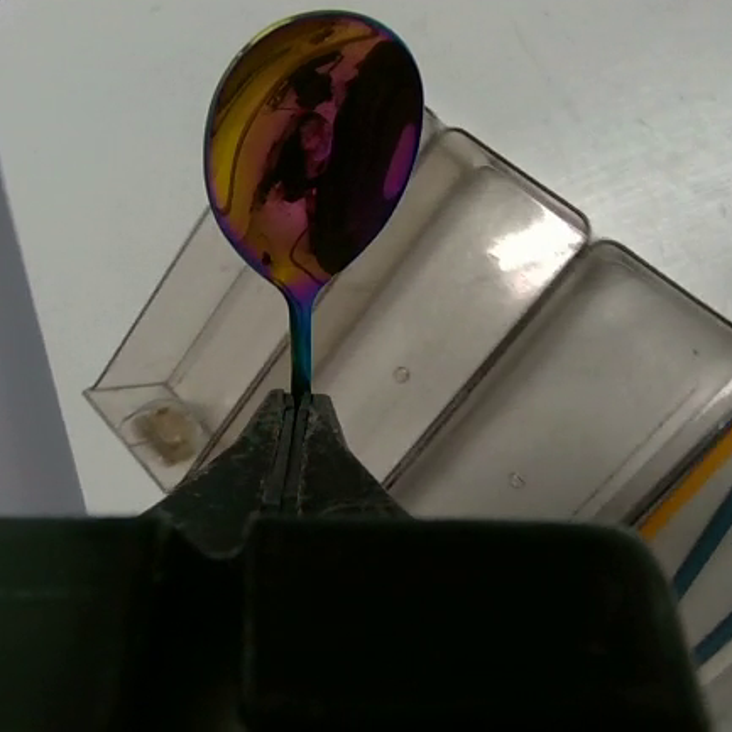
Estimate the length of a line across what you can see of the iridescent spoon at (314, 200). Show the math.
True size ≈ 3.8 cm
Opposite edges: (205, 150), (379, 231)
Apparent size = √((379 - 205)² + (231 - 150)²) = 192 px
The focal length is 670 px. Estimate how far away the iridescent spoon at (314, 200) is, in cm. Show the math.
Distance from the camera = focal length · true size / apparent size = 670 · 3.8 / 192 = 13.3 cm
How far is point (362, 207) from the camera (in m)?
0.14
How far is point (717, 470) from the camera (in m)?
0.29
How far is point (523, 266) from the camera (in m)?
0.32
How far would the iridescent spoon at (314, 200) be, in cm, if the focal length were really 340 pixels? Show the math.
Distance from the camera = focal length · true size / apparent size = 340 · 3.8 / 192 = 6.7 cm
